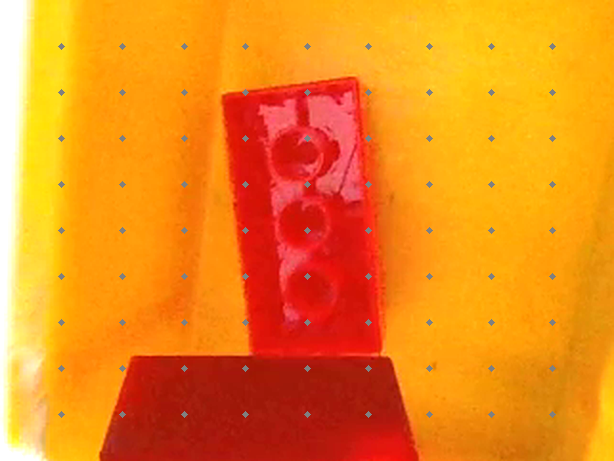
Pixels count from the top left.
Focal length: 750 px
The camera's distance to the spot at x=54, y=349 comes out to 13 cm.
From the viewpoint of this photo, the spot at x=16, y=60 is 13 cm away.
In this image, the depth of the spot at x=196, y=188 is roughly 19 cm.
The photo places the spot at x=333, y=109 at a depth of 17 cm.
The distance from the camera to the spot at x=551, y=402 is 19 cm.
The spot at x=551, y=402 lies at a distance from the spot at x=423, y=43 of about 10 cm.
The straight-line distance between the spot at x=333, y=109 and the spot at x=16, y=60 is 7 cm.
